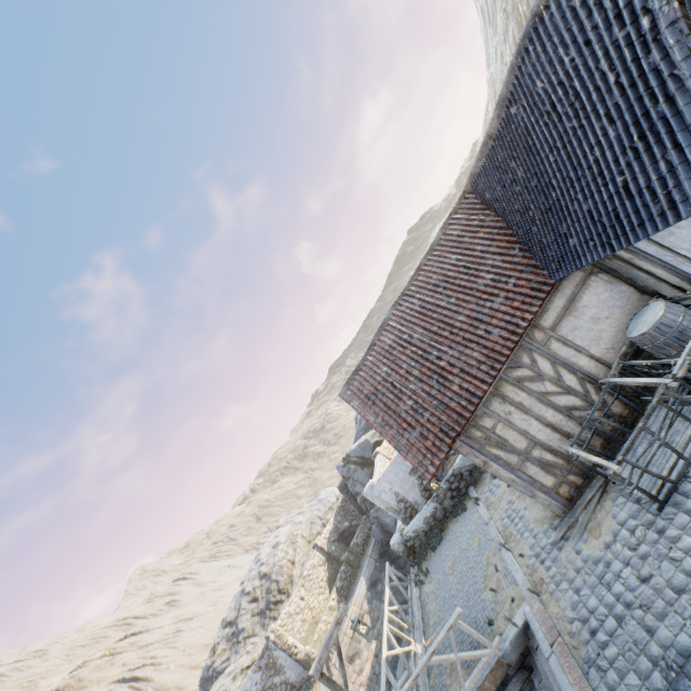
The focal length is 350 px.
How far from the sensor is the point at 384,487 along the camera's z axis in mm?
14914

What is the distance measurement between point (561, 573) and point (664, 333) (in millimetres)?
5158

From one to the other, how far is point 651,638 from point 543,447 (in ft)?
11.3

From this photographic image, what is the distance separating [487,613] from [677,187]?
9413 millimetres

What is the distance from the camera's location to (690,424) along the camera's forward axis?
19.9 feet

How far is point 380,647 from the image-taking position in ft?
58.2

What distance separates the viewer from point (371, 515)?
74.1 feet

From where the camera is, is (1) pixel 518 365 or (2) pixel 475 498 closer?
(1) pixel 518 365

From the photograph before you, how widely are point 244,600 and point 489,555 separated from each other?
88.9 feet

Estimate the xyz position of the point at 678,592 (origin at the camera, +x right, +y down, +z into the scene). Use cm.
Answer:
(470, 348, 487)

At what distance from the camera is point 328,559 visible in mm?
23734

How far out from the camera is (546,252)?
7676 millimetres

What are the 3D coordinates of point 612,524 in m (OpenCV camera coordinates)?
(5.05, 3.37, 6.52)

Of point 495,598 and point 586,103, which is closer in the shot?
point 586,103

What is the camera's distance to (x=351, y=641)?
17.4m

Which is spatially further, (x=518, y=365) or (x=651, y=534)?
(x=518, y=365)

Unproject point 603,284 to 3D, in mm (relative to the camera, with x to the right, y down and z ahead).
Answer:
(5767, -1366, 7738)

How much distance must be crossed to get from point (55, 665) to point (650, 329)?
93960mm

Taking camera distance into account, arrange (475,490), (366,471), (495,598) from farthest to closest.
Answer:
1. (366,471)
2. (475,490)
3. (495,598)

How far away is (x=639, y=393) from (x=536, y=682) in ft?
20.5

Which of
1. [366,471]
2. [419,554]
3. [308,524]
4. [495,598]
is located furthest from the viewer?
[308,524]

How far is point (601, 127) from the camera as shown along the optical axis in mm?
5008

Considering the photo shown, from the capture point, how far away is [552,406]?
777 cm
